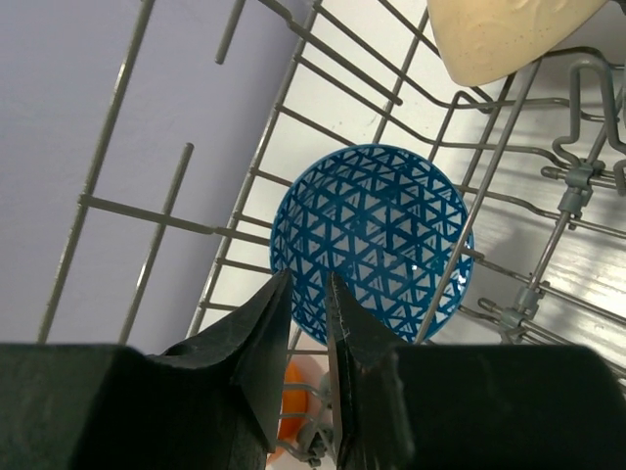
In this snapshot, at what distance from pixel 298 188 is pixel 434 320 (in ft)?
0.350

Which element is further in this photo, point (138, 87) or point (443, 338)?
point (138, 87)

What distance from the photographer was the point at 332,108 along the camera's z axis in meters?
0.466

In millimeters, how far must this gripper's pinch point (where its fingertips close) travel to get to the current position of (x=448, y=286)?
106

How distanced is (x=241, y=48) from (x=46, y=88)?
269mm

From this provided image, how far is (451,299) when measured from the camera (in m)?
0.218

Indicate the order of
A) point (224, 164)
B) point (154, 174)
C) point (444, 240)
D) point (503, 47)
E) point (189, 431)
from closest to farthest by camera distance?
1. point (189, 431)
2. point (503, 47)
3. point (444, 240)
4. point (154, 174)
5. point (224, 164)

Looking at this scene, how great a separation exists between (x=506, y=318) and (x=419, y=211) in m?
0.079

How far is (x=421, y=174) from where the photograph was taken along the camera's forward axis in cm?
22.6

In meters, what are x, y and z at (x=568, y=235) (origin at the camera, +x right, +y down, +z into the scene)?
(0.152, 0.001, 0.234)

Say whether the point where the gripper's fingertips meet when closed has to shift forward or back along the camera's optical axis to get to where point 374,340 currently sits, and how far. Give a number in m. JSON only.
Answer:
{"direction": "back", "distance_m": 0.067}

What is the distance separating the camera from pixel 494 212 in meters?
0.277

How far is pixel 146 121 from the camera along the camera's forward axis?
53.8 centimetres

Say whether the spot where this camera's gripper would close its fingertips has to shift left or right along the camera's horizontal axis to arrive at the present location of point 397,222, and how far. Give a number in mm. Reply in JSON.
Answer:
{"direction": "right", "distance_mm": 54}

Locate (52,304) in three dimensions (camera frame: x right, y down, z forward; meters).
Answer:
(-0.126, 0.033, 0.179)

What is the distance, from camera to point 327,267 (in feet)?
0.774

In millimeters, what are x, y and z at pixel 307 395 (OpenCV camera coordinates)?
(-12, 146, 346)

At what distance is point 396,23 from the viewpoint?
16.13 inches

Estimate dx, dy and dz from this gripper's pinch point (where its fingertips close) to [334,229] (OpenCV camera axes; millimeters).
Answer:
(14, -21, 90)

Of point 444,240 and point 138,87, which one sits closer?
point 444,240

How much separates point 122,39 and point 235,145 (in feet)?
0.676

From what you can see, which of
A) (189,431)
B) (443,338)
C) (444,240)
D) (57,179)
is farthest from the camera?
(57,179)

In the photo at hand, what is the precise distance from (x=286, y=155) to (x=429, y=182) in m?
0.322

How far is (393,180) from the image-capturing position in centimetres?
23.4

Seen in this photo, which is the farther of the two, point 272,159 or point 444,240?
point 272,159

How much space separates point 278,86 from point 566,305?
0.548 metres

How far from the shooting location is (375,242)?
0.798 ft
